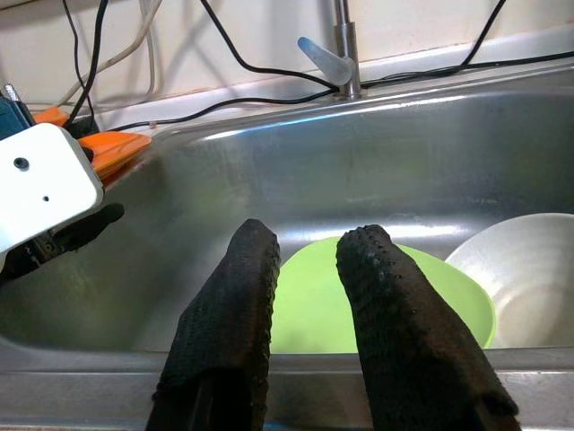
Compute the depth of pixel (253, 227) in camera coordinates. The distance between the lens and pixel (253, 227) is 3.9 inches.
Along the viewing direction, how far away is pixel (300, 82)? The camera depth at pixel (300, 82) is 20.1 inches.
How far from the camera would you say pixel (300, 261) is? Pixel (300, 261) is at a depth of 17.1 inches.
which one closer to camera, pixel (142, 192) or pixel (407, 290)? Between pixel (142, 192) and pixel (407, 290), the one closer to the camera is pixel (407, 290).
does the camera sit more than 7.9 inches from pixel (130, 169) yes
How far is pixel (417, 120) from me, looking through this camera? In camera coordinates, pixel (417, 120) has a depth of 16.6 inches.
